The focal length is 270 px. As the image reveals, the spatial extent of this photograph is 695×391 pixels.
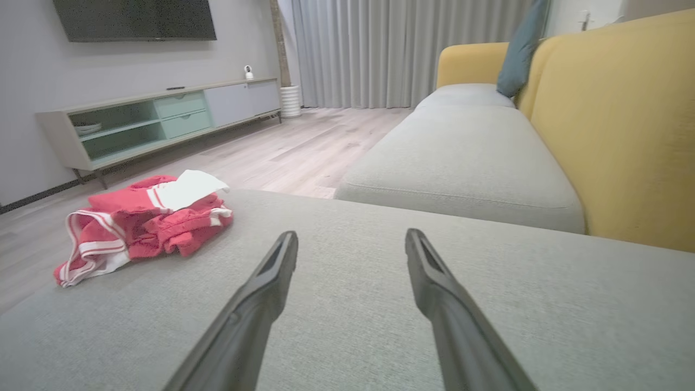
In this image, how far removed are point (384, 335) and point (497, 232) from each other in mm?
248

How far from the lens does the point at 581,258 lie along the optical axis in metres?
0.32

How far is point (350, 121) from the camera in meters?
3.07

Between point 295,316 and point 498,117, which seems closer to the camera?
point 295,316

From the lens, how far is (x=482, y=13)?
2876 mm

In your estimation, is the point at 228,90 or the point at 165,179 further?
the point at 228,90

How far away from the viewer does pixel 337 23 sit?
3482 millimetres

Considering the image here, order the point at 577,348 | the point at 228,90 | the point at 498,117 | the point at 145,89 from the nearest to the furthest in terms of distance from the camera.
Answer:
the point at 577,348 → the point at 498,117 → the point at 145,89 → the point at 228,90

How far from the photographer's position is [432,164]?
66.9 cm

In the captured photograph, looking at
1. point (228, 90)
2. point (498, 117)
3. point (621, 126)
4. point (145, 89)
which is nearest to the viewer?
point (621, 126)

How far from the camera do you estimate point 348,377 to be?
0.21m

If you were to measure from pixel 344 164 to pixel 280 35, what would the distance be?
237.8 centimetres

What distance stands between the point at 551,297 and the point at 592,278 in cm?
7.0

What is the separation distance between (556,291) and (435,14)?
3.77 meters

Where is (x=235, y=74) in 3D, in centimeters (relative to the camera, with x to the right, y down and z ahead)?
(-123.2, -157.6, 291.4)

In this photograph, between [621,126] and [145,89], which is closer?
[621,126]

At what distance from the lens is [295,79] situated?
154.02 inches

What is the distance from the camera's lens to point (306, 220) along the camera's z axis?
1.465 ft

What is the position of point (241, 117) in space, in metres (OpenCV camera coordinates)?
(-1.048, -0.986, 2.635)

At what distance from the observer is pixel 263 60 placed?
10.561 ft

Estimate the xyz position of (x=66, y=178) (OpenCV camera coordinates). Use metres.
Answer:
(-1.912, -0.258, 1.735)

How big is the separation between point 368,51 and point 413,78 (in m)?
0.70

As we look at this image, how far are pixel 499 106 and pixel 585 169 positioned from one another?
0.93m
